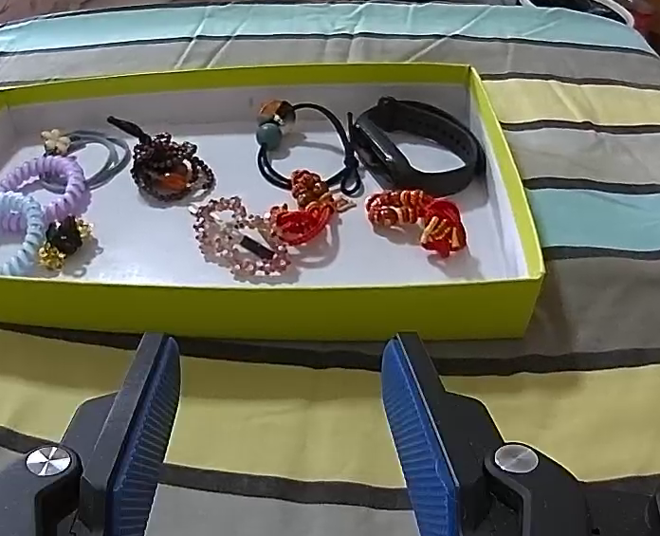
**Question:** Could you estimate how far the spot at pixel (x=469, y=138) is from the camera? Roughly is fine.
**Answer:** 273 millimetres

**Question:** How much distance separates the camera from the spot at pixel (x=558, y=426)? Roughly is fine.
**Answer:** 189 millimetres

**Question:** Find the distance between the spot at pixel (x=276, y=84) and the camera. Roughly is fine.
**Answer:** 301 millimetres

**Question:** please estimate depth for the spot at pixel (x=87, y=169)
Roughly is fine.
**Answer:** 291 millimetres

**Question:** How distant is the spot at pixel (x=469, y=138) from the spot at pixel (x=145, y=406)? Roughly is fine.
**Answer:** 221 millimetres

